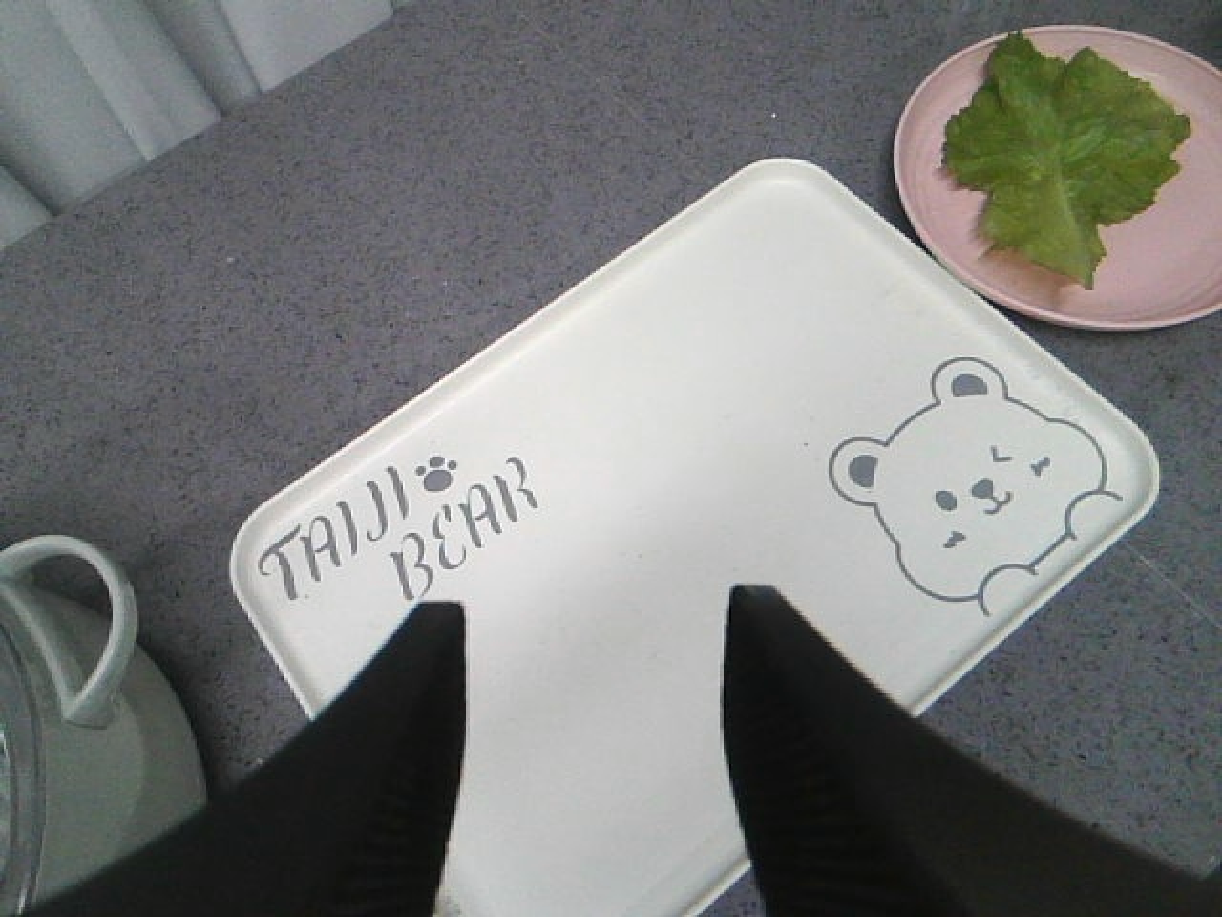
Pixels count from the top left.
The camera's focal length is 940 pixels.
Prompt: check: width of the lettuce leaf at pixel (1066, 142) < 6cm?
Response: no

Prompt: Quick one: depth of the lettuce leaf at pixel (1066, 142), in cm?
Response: approx. 50.4cm

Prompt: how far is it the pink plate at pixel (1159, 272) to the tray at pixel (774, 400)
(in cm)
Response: approx. 21.0cm

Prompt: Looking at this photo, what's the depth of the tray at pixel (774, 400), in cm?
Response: approx. 47.5cm

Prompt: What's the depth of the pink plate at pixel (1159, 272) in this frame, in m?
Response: approx. 0.487m

